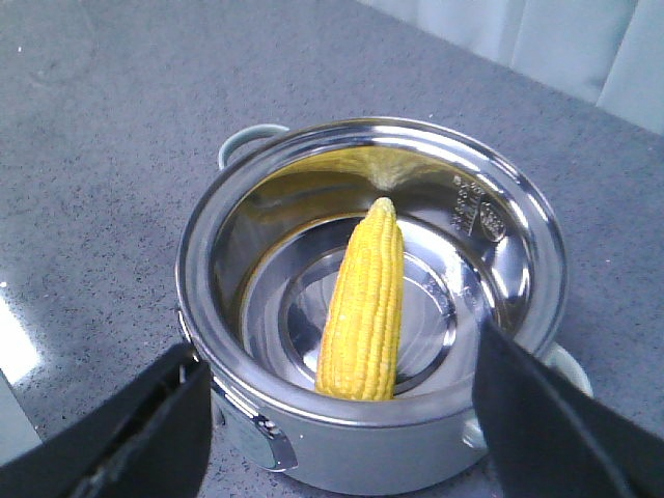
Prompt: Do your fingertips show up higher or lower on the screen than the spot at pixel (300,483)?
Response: higher

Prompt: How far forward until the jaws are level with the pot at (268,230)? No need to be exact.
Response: 28 cm

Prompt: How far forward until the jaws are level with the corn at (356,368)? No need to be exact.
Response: 16 cm

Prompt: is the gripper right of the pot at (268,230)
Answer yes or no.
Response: yes

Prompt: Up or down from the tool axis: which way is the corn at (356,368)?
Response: down

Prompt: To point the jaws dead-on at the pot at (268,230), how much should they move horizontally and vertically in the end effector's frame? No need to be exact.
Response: left: 5 cm, down: 7 cm

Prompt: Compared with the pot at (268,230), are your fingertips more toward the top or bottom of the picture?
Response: bottom

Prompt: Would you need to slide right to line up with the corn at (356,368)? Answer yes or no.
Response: yes

